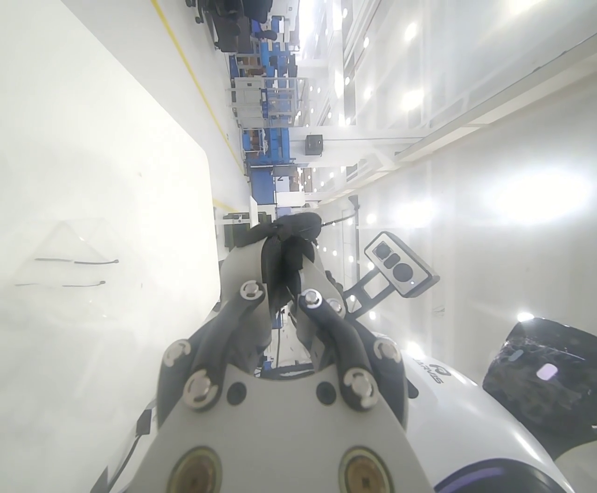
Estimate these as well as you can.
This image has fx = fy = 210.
* **pixel (316, 294) depth value:** 0.091 metres
* **depth reading for pixel (104, 472):** 0.272 metres
* **farther item, pixel (185, 222) vs pixel (495, 199):** Pixel (495, 199)
